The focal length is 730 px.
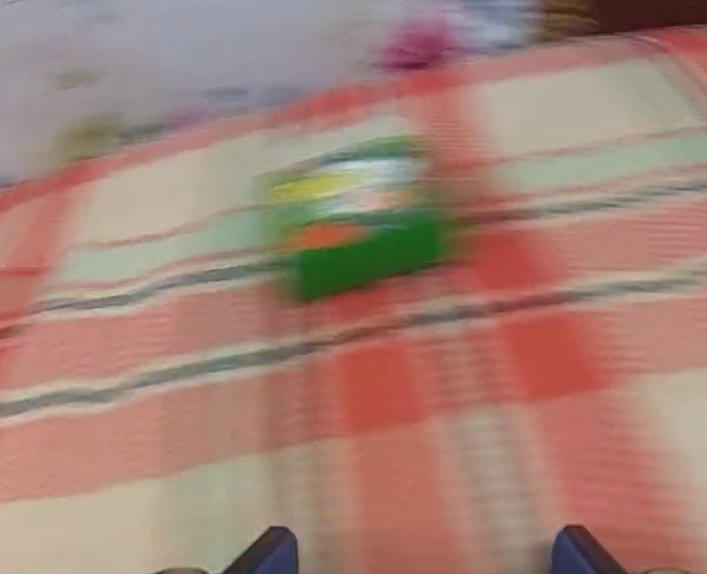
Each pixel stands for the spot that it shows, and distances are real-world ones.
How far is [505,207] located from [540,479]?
123 mm

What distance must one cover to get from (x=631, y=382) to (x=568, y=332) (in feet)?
0.086

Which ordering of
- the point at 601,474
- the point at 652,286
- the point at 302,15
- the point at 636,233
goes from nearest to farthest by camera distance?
the point at 601,474 → the point at 652,286 → the point at 636,233 → the point at 302,15

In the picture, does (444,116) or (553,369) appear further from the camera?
(444,116)

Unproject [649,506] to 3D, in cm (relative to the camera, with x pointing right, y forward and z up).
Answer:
(6.8, 15.3, -5.0)

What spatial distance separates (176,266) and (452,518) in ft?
0.504

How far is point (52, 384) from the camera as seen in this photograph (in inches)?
9.04

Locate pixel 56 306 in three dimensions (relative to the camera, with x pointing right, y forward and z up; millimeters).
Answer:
(-115, 265, -5)

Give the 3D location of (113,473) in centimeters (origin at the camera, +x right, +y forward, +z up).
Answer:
(-6.9, 19.3, -5.1)

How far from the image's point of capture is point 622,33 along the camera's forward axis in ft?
1.317

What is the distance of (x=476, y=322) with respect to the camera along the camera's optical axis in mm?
214

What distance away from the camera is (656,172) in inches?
10.43

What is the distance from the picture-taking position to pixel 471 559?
151 mm

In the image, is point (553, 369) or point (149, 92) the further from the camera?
point (149, 92)

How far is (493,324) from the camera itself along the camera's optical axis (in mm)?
212

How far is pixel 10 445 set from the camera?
0.210m

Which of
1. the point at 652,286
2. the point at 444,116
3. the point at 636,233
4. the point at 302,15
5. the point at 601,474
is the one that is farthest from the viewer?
the point at 302,15

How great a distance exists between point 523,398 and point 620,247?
77 millimetres

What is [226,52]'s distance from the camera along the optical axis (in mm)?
389

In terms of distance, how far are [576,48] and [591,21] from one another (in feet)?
0.144

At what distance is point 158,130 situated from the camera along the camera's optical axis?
408mm

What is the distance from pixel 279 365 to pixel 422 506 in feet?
0.224
